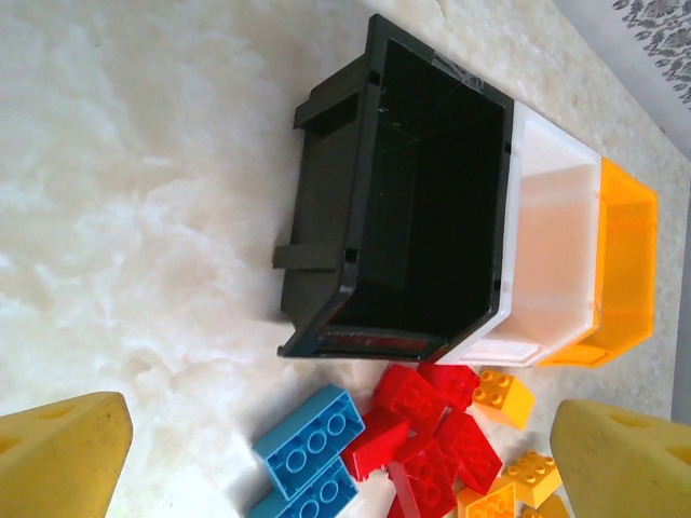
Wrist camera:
- the black bin located at (325,215) or the white bin located at (556,248) nearer to camera
- the black bin
- the spot at pixel (631,213) or the spot at pixel (403,41) nearer to camera
- the spot at pixel (403,41)
- the spot at pixel (487,173) or the spot at pixel (24,136) nearer to camera
- the spot at pixel (24,136)
- the spot at pixel (455,199) or the spot at pixel (370,32) nearer to camera
- the spot at pixel (370,32)
- Checking: how far is the spot at pixel (195,179) from my camera right now (cm)?
- around 23.8 centimeters
